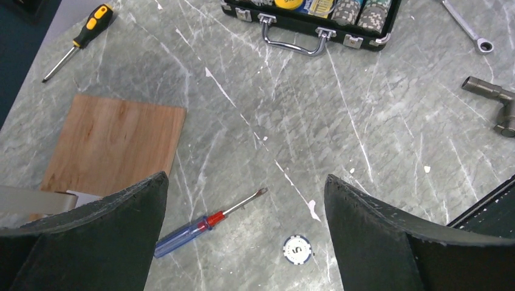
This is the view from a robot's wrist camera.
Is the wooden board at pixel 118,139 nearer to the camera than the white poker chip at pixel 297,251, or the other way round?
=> That's the white poker chip.
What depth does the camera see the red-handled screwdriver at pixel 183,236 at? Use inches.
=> Close to 15.2 in.
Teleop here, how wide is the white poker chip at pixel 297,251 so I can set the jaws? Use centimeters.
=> That'd be about 3.9 cm.
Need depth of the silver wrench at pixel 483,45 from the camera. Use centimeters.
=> Somewhere near 41.6 cm.
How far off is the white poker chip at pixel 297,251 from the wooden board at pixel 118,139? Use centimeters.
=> Approximately 34.6 cm.
